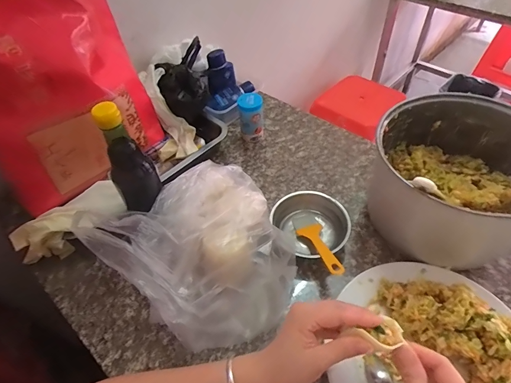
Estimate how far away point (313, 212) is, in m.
0.507
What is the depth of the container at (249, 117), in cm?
67.5
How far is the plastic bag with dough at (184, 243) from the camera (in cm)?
47.1
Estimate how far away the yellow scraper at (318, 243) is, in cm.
49.4
